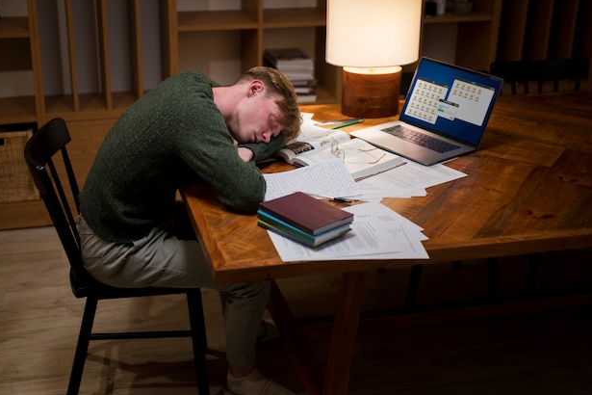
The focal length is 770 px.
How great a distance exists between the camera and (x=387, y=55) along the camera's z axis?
2771 millimetres

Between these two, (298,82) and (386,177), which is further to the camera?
(298,82)

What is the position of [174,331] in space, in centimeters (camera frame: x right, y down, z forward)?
(-39, 43, 246)

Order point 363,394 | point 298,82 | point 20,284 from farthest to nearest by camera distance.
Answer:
point 298,82
point 20,284
point 363,394

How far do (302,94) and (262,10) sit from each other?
1.66 feet

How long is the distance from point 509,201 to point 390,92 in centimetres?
92

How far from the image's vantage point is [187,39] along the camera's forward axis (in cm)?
420

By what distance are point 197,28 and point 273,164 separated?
62.7 inches

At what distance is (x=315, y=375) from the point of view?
2.28m

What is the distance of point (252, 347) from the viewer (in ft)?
7.79

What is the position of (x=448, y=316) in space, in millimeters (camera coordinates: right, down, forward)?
(534, 418, 2699)

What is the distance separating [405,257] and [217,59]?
2.73 metres

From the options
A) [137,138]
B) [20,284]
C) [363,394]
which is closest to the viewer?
[137,138]

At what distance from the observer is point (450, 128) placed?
266cm

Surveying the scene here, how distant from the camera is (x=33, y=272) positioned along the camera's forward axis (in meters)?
3.35

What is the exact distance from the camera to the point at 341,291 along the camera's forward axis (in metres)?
2.02

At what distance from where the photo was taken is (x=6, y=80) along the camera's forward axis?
13.0ft

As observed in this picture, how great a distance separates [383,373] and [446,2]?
2.46 m

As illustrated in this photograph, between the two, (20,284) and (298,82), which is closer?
(20,284)

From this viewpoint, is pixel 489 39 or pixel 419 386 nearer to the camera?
pixel 419 386

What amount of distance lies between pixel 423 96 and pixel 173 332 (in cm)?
121

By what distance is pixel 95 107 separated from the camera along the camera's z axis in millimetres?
3811

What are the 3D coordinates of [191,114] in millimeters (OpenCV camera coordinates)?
(-277, -220, 2031)
